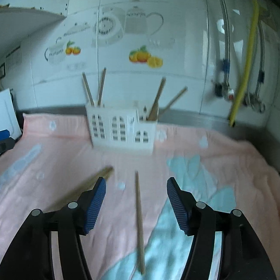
1. quick q: the spot at pixel (63, 138) farther from cam than the single wooden chopstick near (139, 217)?
Yes.
2. I'm wondering how far the spot at pixel (79, 58) is from the single wooden chopstick near (139, 217). Use a full sentence.
From the single wooden chopstick near (139, 217) to the spot at pixel (79, 58) it is 478 millimeters.
3. Which one's further back, the spot at pixel (79, 58) or the spot at pixel (87, 238)? Use a full sentence.
Seen from the camera, of the spot at pixel (79, 58) and the spot at pixel (87, 238) the further one is the spot at pixel (79, 58).
4. Which one is closer to the lens, the spot at pixel (122, 244) or the spot at pixel (41, 69), in this image? Use a full sentence.
In this photo, of the spot at pixel (122, 244) and the spot at pixel (41, 69), the one closer to the camera is the spot at pixel (122, 244).
5. How far is the spot at pixel (129, 178) from where the picture was taken? Use a full sentence.
The spot at pixel (129, 178) lies at roughly 309 millimeters from the camera.
6. Looking at this photo, what's the depth of the spot at pixel (89, 106)? Use a full sentence.
The spot at pixel (89, 106) lies at roughly 327 millimeters from the camera.
7. How far off is the spot at pixel (63, 138) from the spot at pixel (41, 69)? Use a full sentence.
The direct distance between the spot at pixel (41, 69) and the spot at pixel (63, 138) works out to 307 millimeters.
